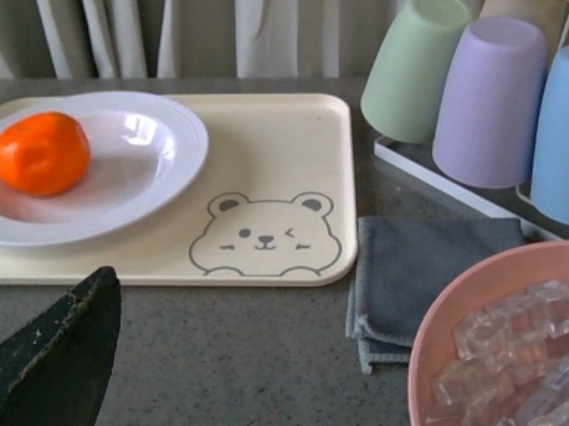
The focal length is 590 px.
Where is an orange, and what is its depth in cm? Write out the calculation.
Location: (41, 152)
Edges: (0, 176), (84, 134)
Apparent span = sqrt((84 - 0)^2 + (176 - 134)^2) = 94 px
Real span ≈ 7.3 cm
Depth = focal length * real span / apparent span = 590 * 7.3 / 94 = 45.8 cm
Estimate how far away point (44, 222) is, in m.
0.469
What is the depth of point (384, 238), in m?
0.429
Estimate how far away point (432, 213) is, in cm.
47.5
